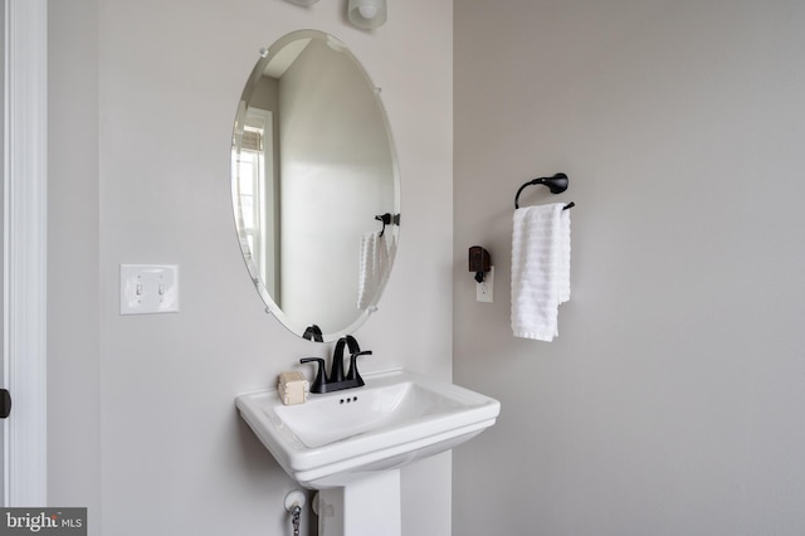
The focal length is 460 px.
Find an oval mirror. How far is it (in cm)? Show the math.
Location: (315, 186)
Opposite edges: (302, 30), (327, 340)
Size in pixels = √((327 - 302)² + (340 - 30)²) = 311 px
Physical size ≈ 82.0 cm
Distance = focal length × physical size / size in pixels = 460 × 82.0 / 311 = 121.3 cm
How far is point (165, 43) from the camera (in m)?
0.996
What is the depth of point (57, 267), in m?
0.865
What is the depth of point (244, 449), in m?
1.073
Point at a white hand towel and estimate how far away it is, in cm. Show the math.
Location: (540, 269)
Opposite edges: (535, 339), (544, 205)
Size in pixels = √((544 - 535)² + (339 - 205)²) = 134 px
Physical size ≈ 31.3 cm
Distance = focal length × physical size / size in pixels = 460 × 31.3 / 134 = 107.4 cm
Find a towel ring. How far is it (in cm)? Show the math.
Location: (550, 184)
Opposite edges: (517, 191), (569, 181)
Size in pixels = √((569 - 517)² + (191 - 181)²) = 53 px
Physical size ≈ 12.6 cm
Distance = focal length × physical size / size in pixels = 460 × 12.6 / 53 = 109.4 cm
